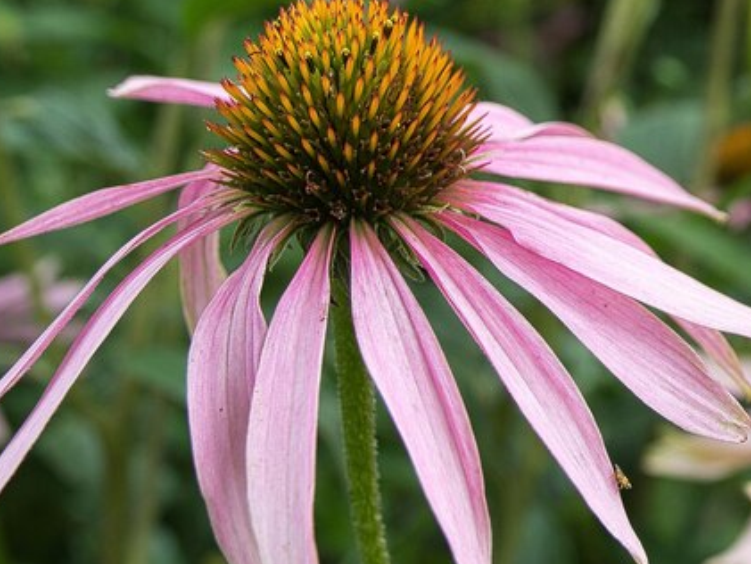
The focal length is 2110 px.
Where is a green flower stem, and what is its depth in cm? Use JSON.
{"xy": [725, 50], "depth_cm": 43.5}
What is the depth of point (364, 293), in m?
0.254
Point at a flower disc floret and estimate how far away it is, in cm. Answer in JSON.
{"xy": [346, 113], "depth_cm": 28.1}
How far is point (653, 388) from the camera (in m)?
0.248
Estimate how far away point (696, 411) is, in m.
0.248
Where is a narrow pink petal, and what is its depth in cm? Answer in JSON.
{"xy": [618, 263], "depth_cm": 25.6}
